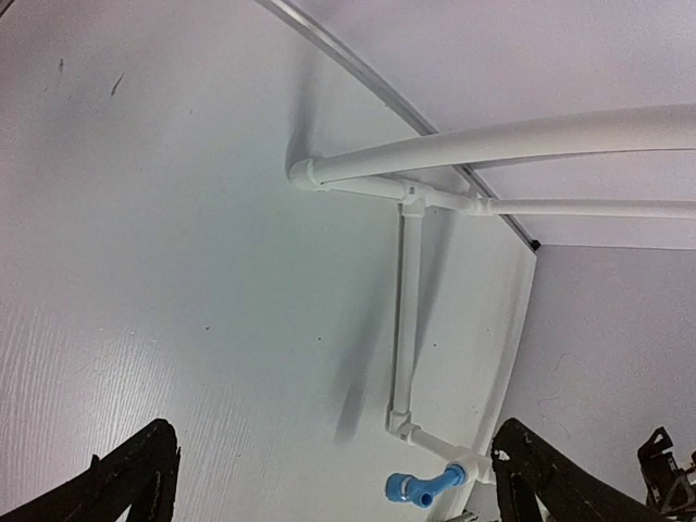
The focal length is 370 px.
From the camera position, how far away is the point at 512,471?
0.080 m

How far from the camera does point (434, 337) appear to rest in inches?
23.76

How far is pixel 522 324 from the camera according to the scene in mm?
850

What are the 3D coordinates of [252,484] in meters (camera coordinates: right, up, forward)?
(-0.107, -0.287, 0.393)

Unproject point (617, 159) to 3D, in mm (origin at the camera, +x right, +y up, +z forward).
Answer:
(459, 157, 478)

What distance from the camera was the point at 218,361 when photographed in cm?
37.0

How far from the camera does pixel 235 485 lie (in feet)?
1.241

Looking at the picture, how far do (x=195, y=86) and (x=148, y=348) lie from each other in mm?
272

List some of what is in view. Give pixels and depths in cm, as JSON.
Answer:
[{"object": "blue faucet", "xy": [420, 486], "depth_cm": 35.6}]

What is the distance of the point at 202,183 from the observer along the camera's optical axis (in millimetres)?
356

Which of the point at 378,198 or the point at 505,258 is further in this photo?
the point at 505,258

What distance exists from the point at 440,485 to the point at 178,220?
40.9 centimetres

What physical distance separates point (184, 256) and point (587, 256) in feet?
2.988

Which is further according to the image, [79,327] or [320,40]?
[320,40]

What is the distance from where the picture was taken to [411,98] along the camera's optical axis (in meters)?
0.550

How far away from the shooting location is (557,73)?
38.4 centimetres

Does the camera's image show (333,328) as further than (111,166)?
Yes

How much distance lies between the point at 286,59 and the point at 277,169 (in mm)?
143
